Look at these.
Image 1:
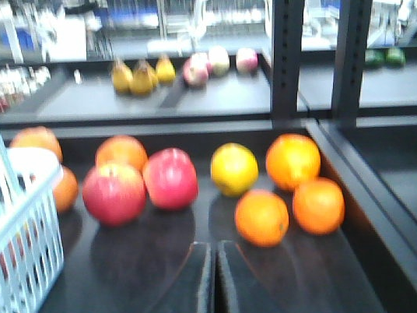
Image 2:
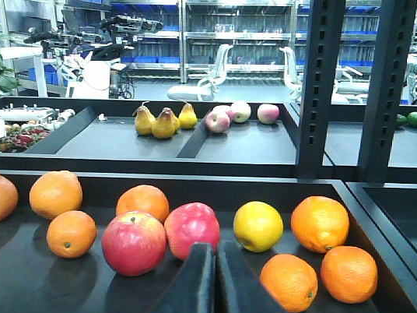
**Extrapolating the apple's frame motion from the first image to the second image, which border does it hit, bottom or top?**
Bottom

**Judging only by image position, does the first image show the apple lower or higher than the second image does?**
Higher

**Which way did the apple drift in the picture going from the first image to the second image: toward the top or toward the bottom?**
Toward the bottom

